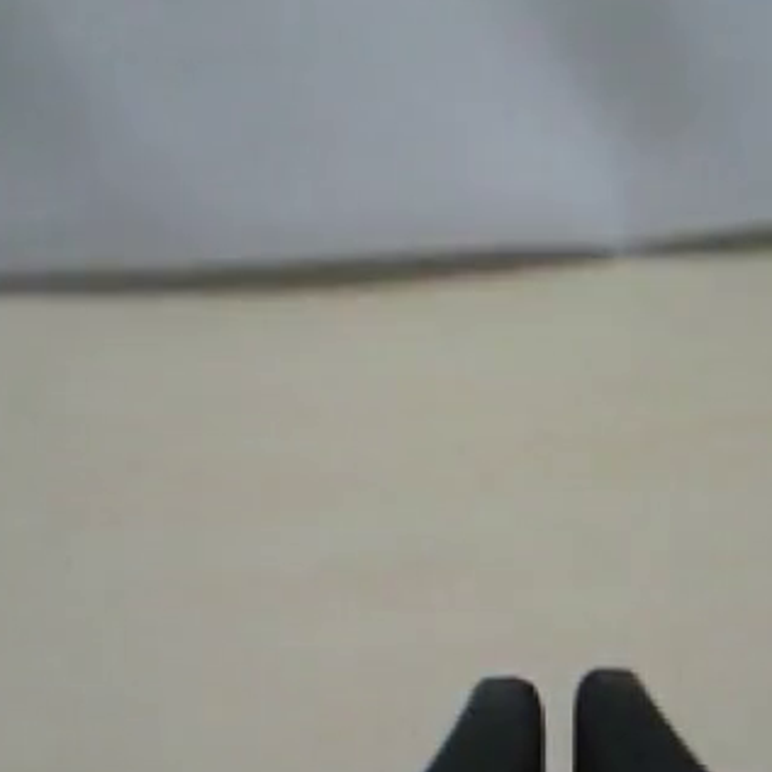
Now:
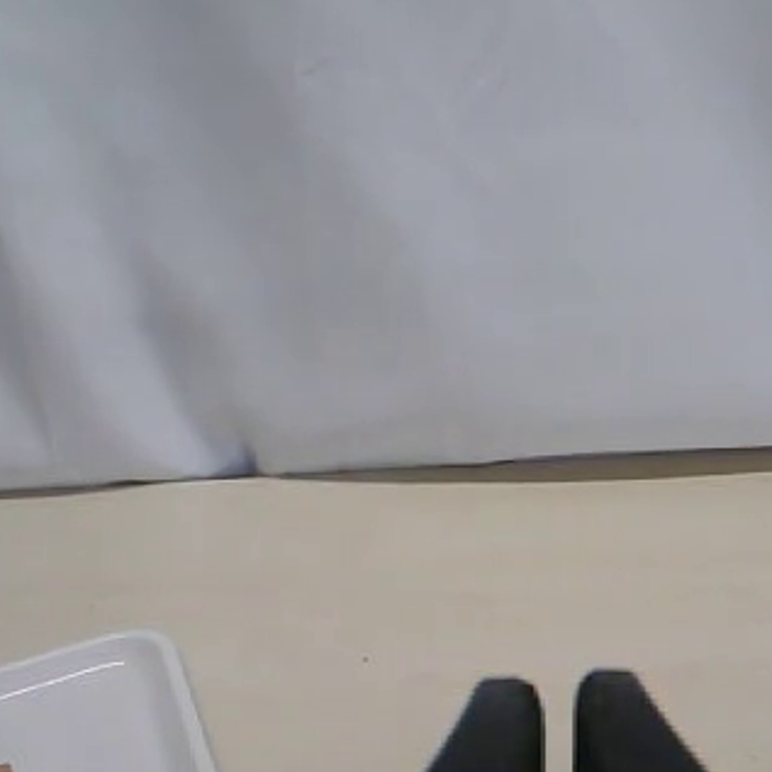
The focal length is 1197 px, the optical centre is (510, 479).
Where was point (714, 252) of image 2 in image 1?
[410, 44]
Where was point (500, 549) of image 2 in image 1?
[201, 390]
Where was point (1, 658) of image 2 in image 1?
out of view
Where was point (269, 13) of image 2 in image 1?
out of view
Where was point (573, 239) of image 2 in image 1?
[242, 29]
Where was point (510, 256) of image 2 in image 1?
[167, 49]
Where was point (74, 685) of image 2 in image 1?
out of view
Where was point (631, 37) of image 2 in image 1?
out of view
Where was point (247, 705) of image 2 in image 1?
out of view
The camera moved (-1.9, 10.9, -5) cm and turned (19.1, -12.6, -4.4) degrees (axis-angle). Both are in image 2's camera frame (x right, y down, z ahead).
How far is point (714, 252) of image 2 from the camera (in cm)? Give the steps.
Match in image 1: (410, 44)
Lens distortion: small
Without the rotation = (410, 44) rotated by (-19.1, 12.6, 4.4) degrees = (692, 464)
Disparity in y = 464 - 252 = 212 px
Pixels from centre = 464 - 479 = -15 px
Depth = (focal length * move down - pixels from centre * move ahead) / disparity = (1197 * 10.9 - (-15) * (-5)) / 212 = (13047.3 - 75) / 212 = 12972.3 / 212 = 61.2 cm
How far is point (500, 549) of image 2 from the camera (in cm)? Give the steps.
Match in image 1: (201, 390)
Lens distortion: small
Without the rotation = (201, 390) rotated by (-19.1, 12.6, 4.4) degrees = (460, 780)
Disparity in y = 780 - 549 = 231 px
Pixels from centre = 780 - 479 = 301 px
Depth = (focal length * move down - pixels from centre * move ahead) / disparity = (1197 * 10.9 - 301 * (-5)) / 231 = (13047.3 - (-1505)) / 231 = 14552.3 / 231 = 63.0 cm
